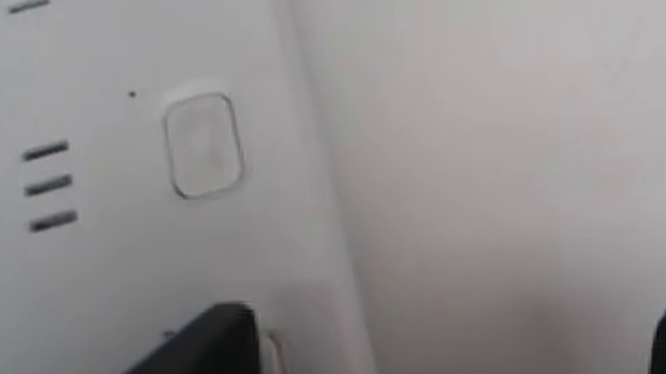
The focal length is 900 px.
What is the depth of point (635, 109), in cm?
17.3
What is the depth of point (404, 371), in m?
0.157
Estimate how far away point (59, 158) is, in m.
0.148
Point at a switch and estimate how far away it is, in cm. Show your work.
Location: (206, 153)
Opposite edges: (169, 153), (239, 139)
Span in the image = sqrt((239 - 169)^2 + (153 - 139)^2) = 71 px
Physical span ≈ 1.1 cm
Distance = focal length * physical span / span in the image = 900 * 1.1 / 71 = 13.9 cm
